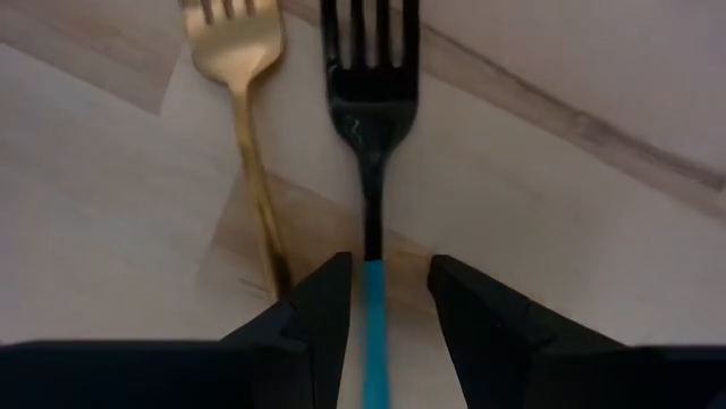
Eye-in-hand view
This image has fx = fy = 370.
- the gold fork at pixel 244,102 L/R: Left.
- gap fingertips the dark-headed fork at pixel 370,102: 0.05 m.
